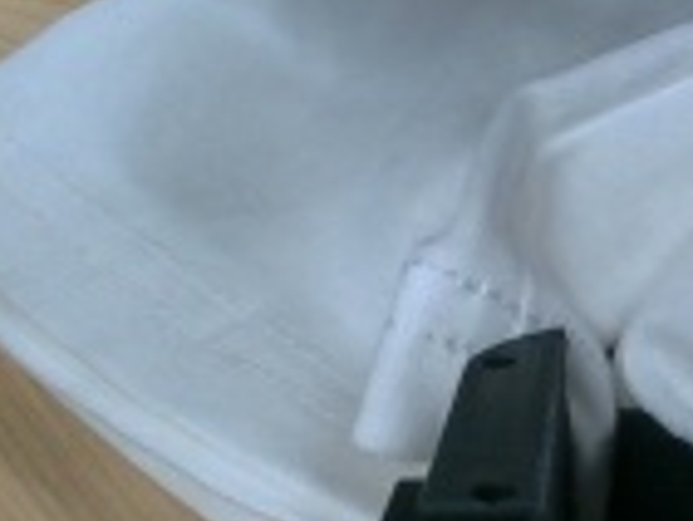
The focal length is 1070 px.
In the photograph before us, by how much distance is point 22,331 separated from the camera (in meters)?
0.178

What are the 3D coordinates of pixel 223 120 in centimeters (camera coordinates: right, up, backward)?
(-1.9, 2.3, -19.6)

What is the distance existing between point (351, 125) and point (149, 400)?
0.187 ft

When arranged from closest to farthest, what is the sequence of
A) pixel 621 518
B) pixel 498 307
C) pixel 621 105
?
pixel 621 518, pixel 498 307, pixel 621 105

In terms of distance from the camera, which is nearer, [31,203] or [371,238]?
[371,238]

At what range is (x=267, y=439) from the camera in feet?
0.495

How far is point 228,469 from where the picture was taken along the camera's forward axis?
15.2cm

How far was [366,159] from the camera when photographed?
0.181 metres

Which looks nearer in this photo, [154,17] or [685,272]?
[685,272]

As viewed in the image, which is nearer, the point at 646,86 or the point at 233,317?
the point at 646,86

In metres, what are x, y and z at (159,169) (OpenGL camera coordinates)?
(-0.030, 0.015, -0.193)

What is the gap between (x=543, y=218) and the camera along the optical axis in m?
0.128

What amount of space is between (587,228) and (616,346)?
0.024 m

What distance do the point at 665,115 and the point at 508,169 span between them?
23 millimetres

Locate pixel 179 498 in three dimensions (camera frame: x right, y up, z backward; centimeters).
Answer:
(-2.3, -3.4, -15.8)

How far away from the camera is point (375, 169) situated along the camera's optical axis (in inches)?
7.03

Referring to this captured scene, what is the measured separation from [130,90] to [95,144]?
1.2 cm

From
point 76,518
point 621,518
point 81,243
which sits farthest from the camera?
point 81,243

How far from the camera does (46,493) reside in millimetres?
169

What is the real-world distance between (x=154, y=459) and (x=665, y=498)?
0.088m

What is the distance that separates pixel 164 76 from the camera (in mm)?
206

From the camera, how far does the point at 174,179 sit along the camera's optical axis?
19.1cm
